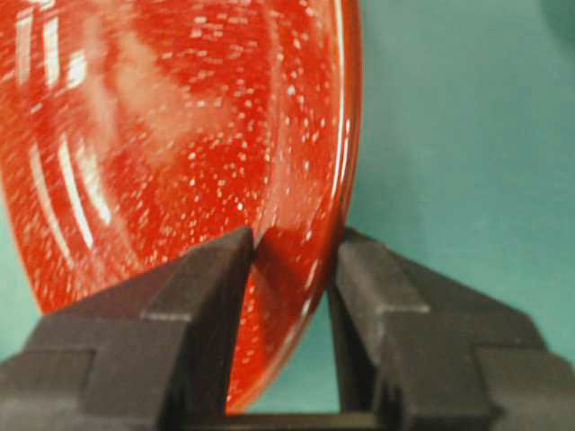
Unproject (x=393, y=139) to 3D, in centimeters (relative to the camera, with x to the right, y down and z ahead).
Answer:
(4.6, -3.6, 24.8)

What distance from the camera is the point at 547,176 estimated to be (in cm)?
22.7

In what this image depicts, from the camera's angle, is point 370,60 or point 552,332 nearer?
point 552,332

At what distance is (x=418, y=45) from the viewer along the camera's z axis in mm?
244

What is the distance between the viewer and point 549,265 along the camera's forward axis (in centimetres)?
22.1

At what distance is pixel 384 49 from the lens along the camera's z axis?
9.73 inches

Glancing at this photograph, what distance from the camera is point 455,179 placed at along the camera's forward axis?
0.234 metres

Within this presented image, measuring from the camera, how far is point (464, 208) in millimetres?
231

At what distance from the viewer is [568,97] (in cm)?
23.1

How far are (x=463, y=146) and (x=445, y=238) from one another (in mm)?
38

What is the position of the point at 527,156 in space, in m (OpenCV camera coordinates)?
(0.097, -0.027, 0.231)

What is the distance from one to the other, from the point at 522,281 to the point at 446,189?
46 mm

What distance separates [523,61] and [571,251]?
0.264 feet

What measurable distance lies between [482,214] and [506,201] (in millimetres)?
10

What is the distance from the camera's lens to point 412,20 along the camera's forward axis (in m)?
0.245

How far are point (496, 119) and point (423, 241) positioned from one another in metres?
0.057

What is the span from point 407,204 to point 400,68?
0.188 ft

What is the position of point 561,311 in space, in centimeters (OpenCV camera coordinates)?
(10.3, 3.3, 21.7)

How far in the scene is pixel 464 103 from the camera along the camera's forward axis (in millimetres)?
237
